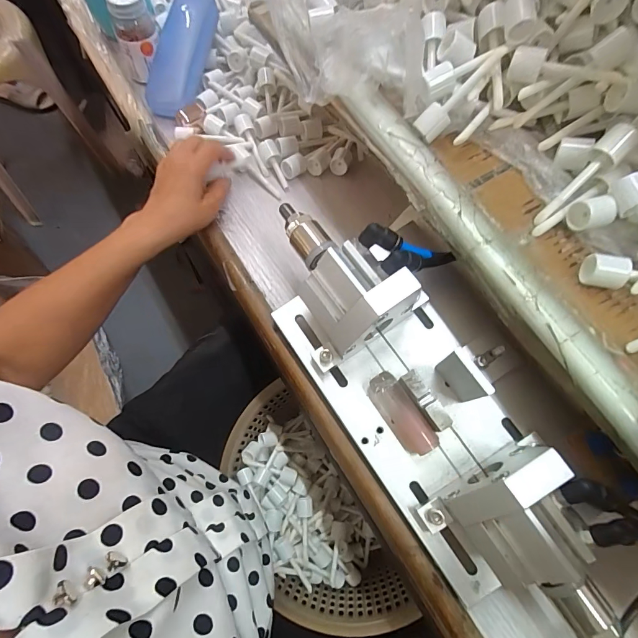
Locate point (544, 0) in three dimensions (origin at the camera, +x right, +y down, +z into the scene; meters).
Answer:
(0.168, -0.236, 0.304)

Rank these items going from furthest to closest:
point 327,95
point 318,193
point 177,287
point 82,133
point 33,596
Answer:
point 82,133 → point 177,287 → point 318,193 → point 327,95 → point 33,596

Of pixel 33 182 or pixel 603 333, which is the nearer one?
pixel 603 333

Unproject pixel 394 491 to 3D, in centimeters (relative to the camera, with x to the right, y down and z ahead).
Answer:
(6.0, 13.9, 28.6)

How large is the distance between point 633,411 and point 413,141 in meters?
0.237

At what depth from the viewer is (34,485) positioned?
0.186 m

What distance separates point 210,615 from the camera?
19.5 cm

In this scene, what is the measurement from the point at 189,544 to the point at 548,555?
216 millimetres

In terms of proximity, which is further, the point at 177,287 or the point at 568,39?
the point at 177,287

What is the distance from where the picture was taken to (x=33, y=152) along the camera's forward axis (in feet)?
4.753

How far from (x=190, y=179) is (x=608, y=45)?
33.6cm

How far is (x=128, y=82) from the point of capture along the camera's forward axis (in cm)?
48.3

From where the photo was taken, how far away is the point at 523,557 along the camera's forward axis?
0.731ft

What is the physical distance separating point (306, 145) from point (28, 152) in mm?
1523

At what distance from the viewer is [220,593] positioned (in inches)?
8.26

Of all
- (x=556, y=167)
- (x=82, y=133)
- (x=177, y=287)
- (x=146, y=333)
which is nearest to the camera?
(x=556, y=167)

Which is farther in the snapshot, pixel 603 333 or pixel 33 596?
pixel 603 333

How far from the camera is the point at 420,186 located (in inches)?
11.38

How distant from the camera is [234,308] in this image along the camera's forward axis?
117.2 centimetres

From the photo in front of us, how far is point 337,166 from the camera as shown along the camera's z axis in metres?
0.436

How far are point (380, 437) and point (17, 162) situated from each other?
69.24 inches

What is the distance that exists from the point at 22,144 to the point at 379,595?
6.061ft

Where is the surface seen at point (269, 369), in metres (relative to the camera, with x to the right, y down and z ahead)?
(-0.066, 0.069, 0.487)
